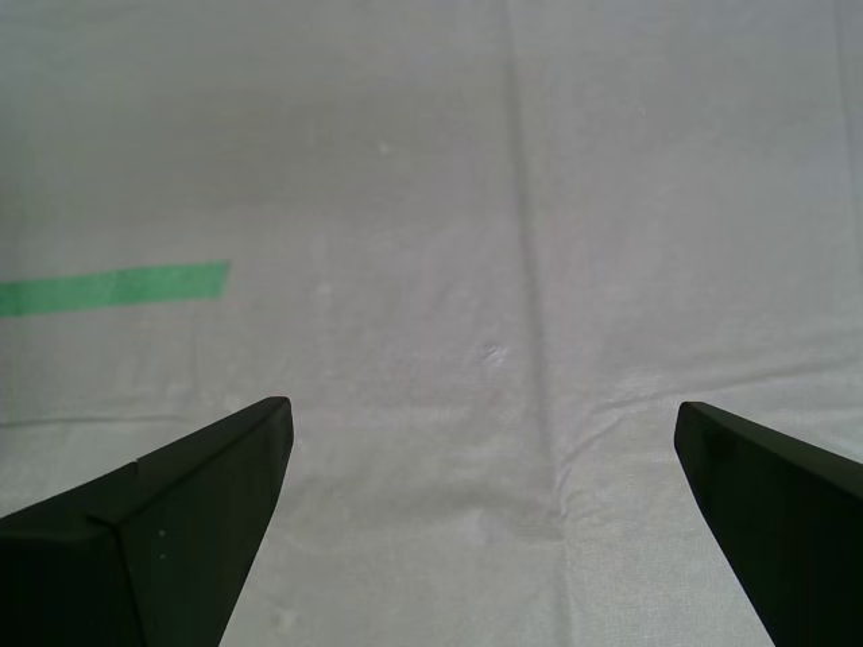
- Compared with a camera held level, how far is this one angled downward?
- approximately 88°
